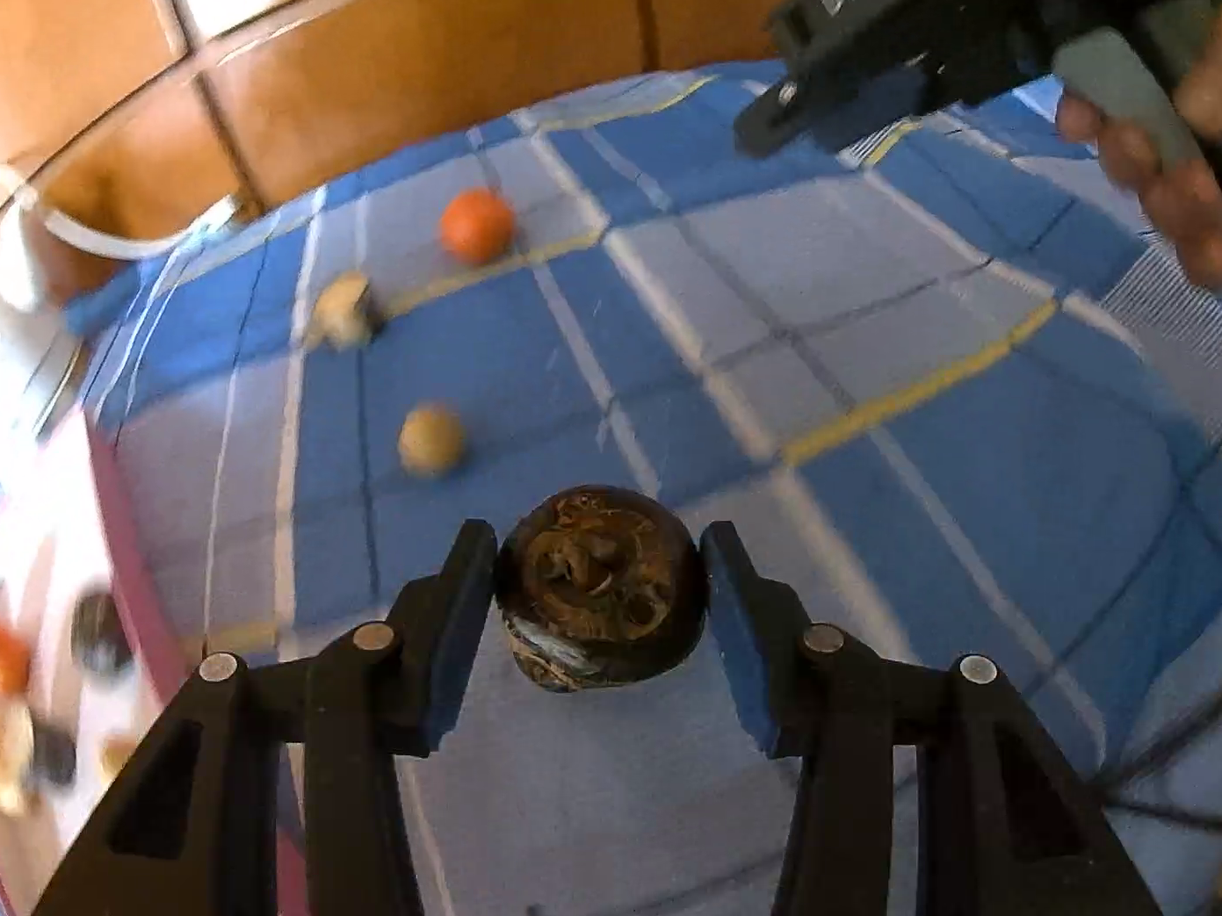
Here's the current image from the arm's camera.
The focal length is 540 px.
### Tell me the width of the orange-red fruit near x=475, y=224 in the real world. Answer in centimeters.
~3.8cm

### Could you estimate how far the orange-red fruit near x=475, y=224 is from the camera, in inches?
~9.8in

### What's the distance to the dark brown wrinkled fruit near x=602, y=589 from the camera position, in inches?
~4.0in

